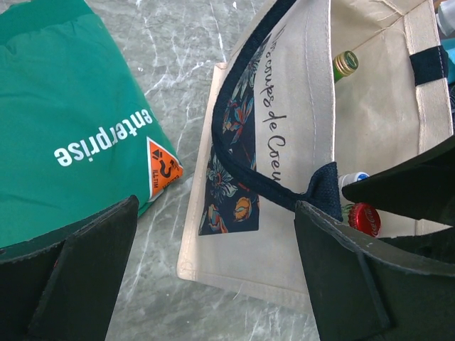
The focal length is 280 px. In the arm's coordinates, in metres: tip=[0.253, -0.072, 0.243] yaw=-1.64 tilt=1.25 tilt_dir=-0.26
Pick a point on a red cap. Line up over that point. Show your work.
Red cap: at (364, 217)
Going straight down, the gripper lands at: (131, 237)
Error right in the image ~ 0.107 m
Error up in the image ~ 0.000 m
Image right, in the arm's axes = (cos(yaw), sin(yaw)) = (cos(-1.64), sin(-1.64)) = (-0.069, -0.998)
Image up, in the arm's axes = (-sin(yaw), cos(yaw)) = (0.998, -0.069)
Move = error right * image right + error up * image up = 0.107 * (-0.069, -0.998) + 0.000 * (0.998, -0.069) = (-0.007, -0.107) m
Goal = tip + move = (0.253, -0.072) + (-0.007, -0.107) = (0.246, -0.179) m
Distance to move = sqrt((-0.007)**2 + (-0.107)**2) = 0.107 m
Lined up already (within 0.02 m)? 0.107 >= 0.02, so no
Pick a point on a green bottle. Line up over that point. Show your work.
Green bottle: at (345, 62)
Going straight down, the gripper lands at: (131, 237)
Error right in the image ~ 0.189 m
Error up in the image ~ 0.201 m
Image right, in the arm's axes = (cos(yaw), sin(yaw)) = (cos(-1.64), sin(-1.64)) = (-0.069, -0.998)
Image up, in the arm's axes = (-sin(yaw), cos(yaw)) = (0.998, -0.069)
Move = error right * image right + error up * image up = 0.189 * (-0.069, -0.998) + 0.201 * (0.998, -0.069) = (0.188, -0.202) m
Goal = tip + move = (0.253, -0.072) + (0.188, -0.202) = (0.441, -0.274) m
Distance to move = sqrt(0.188**2 + (-0.202)**2) = 0.276 m
Lined up already (within 0.02 m)? 0.276 >= 0.02, so no
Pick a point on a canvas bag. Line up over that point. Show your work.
Canvas bag: at (391, 115)
Going straight down, the gripper lands at: (131, 237)
Error right in the image ~ 0.237 m
Error up in the image ~ 0.135 m
Image right, in the arm's axes = (cos(yaw), sin(yaw)) = (cos(-1.64), sin(-1.64)) = (-0.069, -0.998)
Image up, in the arm's axes = (-sin(yaw), cos(yaw)) = (0.998, -0.069)
Move = error right * image right + error up * image up = 0.237 * (-0.069, -0.998) + 0.135 * (0.998, -0.069) = (0.118, -0.246) m
Goal = tip + move = (0.253, -0.072) + (0.118, -0.246) = (0.371, -0.318) m
Distance to move = sqrt(0.118**2 + (-0.246)**2) = 0.273 m
Lined up already (within 0.02 m)? 0.273 >= 0.02, so no
